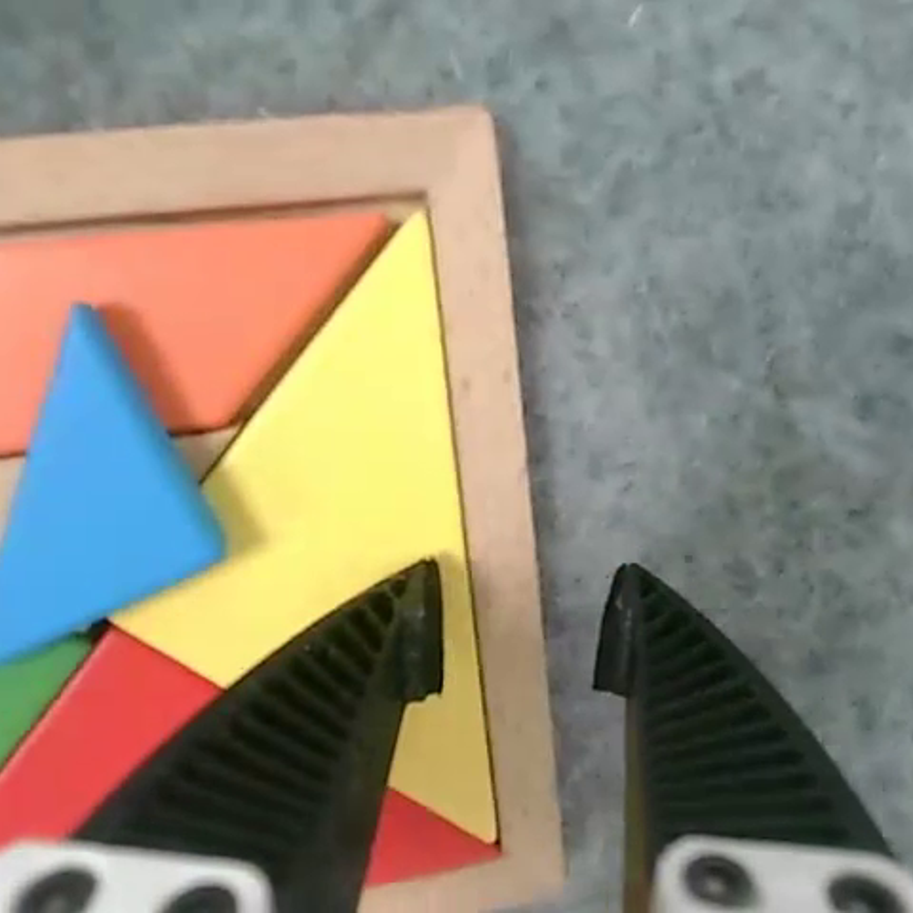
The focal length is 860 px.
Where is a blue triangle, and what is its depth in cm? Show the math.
Position in the image: (88, 503)
Edge pixels: (17, 487), (222, 550)
Apparent span = sqrt((222 - 17)**2 + (550 - 487)**2) = 214 px
True span ~ 2.5 cm
Depth = focal length * true span / apparent span = 860 * 2.5 / 214 = 10.0 cm
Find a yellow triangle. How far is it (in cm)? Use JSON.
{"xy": [354, 485], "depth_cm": 11.7}
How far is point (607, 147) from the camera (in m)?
0.123
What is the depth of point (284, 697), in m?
0.097
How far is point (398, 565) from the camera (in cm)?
12.1
